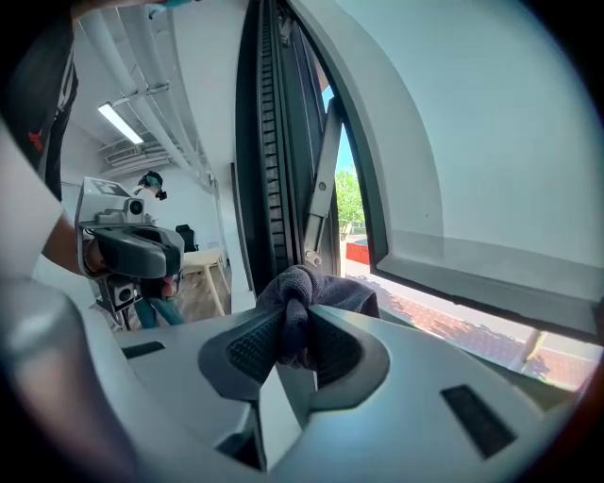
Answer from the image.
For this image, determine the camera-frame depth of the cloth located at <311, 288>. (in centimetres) roughly 10.3 cm
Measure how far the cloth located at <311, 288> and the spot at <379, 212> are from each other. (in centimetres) roughly 17.8 cm
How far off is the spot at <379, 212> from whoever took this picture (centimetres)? roughly 21.1 cm
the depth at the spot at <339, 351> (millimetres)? roughly 69 mm
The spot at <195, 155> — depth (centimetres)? roughly 202.8 cm
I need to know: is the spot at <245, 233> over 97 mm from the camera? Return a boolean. true
